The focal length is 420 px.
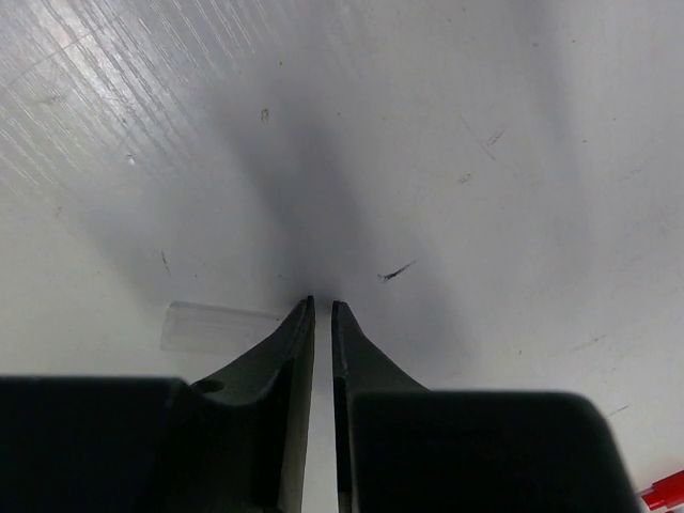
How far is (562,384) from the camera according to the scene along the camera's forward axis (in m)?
0.200

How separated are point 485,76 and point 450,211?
0.139 ft

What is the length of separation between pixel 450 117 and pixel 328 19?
4.4 cm

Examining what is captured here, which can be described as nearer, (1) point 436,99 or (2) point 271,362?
(2) point 271,362

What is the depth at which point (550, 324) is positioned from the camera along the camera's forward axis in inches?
6.97

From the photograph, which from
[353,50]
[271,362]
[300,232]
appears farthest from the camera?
[300,232]

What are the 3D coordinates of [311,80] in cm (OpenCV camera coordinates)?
(-0.8, -4.8, 11.3)

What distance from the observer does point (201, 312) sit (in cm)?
14.5

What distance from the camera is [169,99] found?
4.30 inches

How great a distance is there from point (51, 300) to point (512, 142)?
0.510 ft

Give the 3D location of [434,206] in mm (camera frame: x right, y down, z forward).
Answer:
(31, -17, 139)

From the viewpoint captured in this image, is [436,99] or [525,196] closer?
[436,99]

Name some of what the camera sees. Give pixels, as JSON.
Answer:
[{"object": "clear pen cap", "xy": [208, 324]}]

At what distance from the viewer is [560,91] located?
0.412 ft

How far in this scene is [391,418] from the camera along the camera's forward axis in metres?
0.039

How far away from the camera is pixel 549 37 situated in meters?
0.117

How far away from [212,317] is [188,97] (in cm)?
7.3

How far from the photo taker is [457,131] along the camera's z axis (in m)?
0.127
